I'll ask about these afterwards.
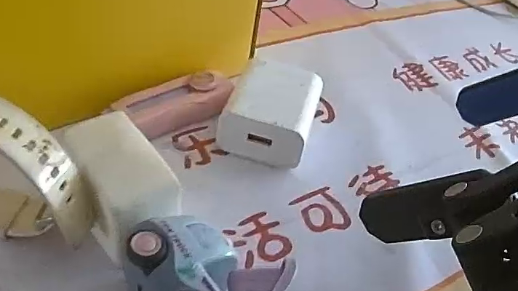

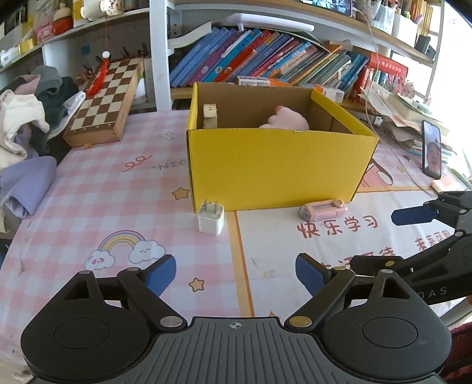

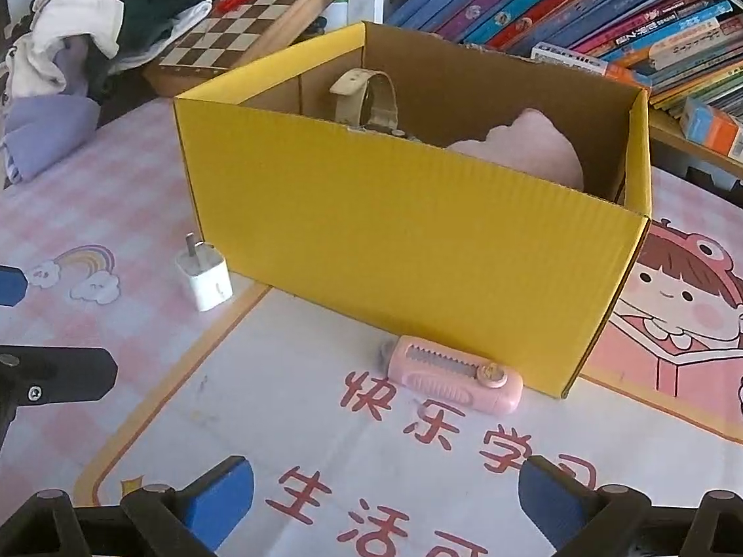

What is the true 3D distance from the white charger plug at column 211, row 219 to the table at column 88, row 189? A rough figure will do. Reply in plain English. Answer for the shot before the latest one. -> I'd say 23 cm.
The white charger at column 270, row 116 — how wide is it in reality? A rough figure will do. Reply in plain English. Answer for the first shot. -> 4 cm
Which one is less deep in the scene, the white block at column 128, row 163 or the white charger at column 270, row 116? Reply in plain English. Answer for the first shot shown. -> That would be the white block.
